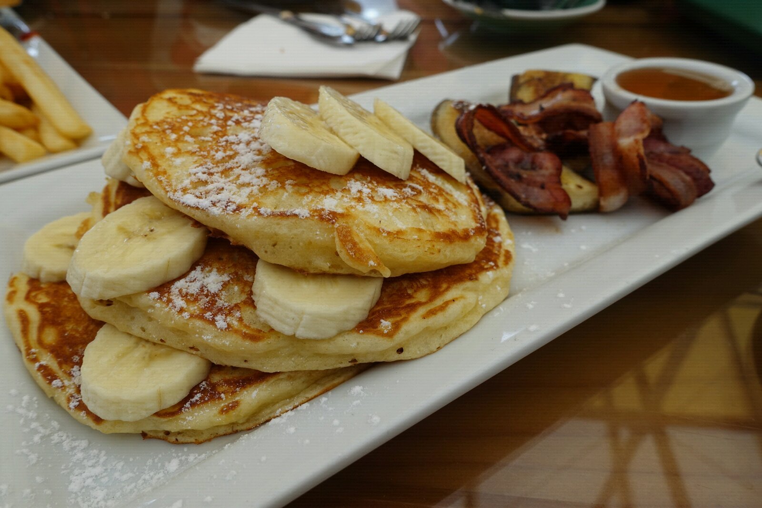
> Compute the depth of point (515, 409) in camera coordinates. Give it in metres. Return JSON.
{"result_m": 0.220}
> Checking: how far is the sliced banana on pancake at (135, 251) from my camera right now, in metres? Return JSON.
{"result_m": 0.205}
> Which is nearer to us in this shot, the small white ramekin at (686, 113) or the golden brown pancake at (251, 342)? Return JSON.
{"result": "golden brown pancake"}
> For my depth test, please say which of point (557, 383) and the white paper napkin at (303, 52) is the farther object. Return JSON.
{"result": "white paper napkin at (303, 52)"}
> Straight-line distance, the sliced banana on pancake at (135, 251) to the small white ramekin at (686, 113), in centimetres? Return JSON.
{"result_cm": 23.7}
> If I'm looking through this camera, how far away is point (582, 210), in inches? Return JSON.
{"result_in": 11.1}
